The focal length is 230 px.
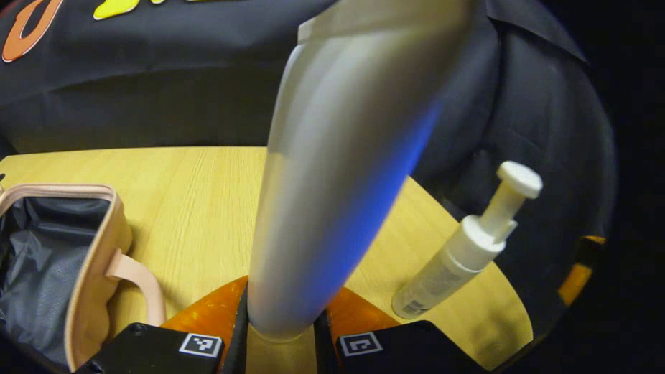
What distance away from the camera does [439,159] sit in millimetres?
522

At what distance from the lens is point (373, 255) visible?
9.83 inches

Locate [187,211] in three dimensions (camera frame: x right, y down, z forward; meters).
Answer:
(-0.176, 0.036, 0.238)

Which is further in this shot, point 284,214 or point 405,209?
point 405,209

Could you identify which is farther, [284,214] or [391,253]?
[391,253]

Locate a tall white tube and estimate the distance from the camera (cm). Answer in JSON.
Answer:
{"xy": [345, 156], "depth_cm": 4.9}

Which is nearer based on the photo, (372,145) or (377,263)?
(372,145)

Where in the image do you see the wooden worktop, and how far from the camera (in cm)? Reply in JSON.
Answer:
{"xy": [194, 206], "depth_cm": 24.9}

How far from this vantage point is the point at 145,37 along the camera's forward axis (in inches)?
7.88

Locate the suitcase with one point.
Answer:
[43, 263]

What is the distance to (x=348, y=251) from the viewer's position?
0.065 metres

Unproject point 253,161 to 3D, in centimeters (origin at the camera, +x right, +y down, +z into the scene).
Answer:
(-13.5, -5.0, 37.6)

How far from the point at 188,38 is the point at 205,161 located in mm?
255

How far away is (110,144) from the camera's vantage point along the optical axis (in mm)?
288

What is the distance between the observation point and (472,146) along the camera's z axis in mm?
523

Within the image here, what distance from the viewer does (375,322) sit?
0.281 ft

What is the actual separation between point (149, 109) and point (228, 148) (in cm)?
18.1

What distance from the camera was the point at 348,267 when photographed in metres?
0.072

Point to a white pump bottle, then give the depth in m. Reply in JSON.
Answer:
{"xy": [459, 256], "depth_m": 0.132}

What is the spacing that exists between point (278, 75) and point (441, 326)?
1.550 feet

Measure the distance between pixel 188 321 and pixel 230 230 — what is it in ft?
0.577
